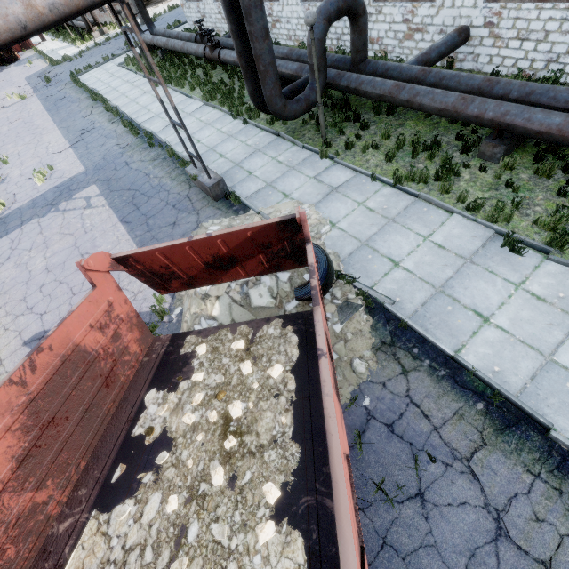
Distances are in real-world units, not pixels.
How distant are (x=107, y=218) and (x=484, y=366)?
11806 mm

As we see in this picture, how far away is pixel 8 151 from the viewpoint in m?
16.8

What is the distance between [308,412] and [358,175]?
23.9 feet

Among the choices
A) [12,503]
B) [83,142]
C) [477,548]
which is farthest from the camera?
[83,142]

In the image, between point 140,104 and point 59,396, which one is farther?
point 140,104

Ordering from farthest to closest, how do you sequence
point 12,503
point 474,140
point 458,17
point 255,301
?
point 458,17, point 474,140, point 255,301, point 12,503

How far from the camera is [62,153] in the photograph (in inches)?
580

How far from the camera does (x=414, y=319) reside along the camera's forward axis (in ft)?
18.4

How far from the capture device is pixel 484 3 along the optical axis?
9.05m

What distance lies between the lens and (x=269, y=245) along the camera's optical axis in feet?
14.4

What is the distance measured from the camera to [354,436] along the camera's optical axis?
14.1 feet

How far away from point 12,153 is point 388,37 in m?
20.8

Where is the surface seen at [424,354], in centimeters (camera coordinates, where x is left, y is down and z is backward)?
(-256, 127, -520)

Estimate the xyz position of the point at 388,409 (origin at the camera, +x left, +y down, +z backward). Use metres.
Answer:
(-1.77, 2.12, -4.82)

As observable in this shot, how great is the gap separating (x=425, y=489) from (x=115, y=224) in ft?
36.2

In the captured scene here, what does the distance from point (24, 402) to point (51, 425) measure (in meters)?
0.40

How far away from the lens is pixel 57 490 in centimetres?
296

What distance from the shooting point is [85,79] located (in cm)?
2247

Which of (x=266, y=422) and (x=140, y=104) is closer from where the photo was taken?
(x=266, y=422)

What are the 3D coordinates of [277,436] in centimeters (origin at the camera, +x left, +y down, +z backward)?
(7, 161, -302)

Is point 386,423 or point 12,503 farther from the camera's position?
point 386,423

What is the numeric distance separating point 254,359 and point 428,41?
13.7 metres

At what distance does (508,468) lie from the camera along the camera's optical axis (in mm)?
4047
